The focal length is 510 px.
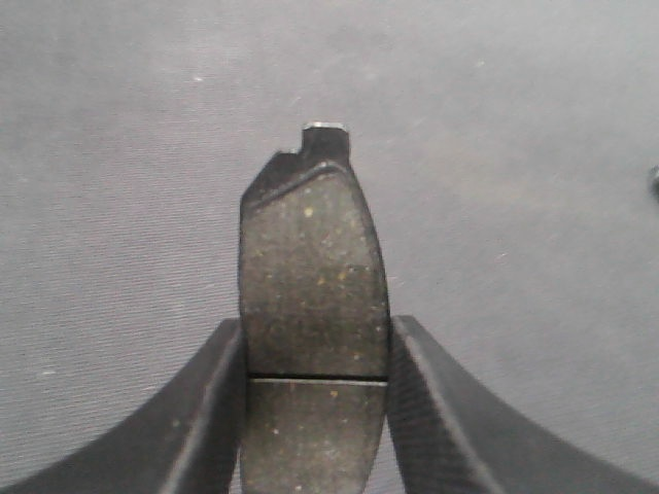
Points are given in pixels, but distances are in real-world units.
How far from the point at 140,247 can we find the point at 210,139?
0.111 meters

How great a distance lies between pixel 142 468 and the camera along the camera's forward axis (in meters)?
0.063

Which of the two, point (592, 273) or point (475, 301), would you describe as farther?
point (592, 273)

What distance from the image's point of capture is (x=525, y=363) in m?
0.337

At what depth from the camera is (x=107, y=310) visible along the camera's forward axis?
1.041 ft

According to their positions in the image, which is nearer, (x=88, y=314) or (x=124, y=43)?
(x=88, y=314)

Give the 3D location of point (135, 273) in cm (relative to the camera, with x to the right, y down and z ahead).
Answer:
(-12.1, 3.2, 33.4)

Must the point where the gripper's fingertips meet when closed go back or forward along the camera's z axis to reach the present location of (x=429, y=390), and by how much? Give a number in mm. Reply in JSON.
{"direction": "back", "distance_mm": 35}

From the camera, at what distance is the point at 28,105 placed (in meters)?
0.404

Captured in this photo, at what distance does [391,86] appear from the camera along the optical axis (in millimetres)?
479

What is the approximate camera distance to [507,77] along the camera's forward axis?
512mm

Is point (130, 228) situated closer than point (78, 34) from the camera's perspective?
Yes

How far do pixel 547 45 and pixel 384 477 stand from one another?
47.8cm

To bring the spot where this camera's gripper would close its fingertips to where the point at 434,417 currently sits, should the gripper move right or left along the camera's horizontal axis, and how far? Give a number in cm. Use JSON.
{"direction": "right", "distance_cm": 1.8}

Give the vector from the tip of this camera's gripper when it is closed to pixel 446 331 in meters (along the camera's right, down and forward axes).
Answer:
(0.084, 0.042, 0.221)

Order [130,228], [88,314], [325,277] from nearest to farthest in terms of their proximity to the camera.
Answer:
[325,277]
[88,314]
[130,228]

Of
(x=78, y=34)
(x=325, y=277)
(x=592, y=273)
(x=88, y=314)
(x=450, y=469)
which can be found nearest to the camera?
(x=450, y=469)

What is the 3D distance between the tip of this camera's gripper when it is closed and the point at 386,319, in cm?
1.9

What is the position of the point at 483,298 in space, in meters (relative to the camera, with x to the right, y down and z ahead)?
(0.115, 0.052, 0.360)

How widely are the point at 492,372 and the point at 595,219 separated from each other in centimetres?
17.4

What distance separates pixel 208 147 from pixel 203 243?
9.0 cm

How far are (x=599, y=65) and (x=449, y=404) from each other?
22.86 inches

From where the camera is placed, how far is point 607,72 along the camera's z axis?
0.543 m

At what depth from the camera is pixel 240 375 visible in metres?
0.103

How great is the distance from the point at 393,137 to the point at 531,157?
12.4 centimetres

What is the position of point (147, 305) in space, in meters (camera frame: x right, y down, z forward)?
(-0.109, 0.051, 0.323)

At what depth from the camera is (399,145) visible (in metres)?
0.435
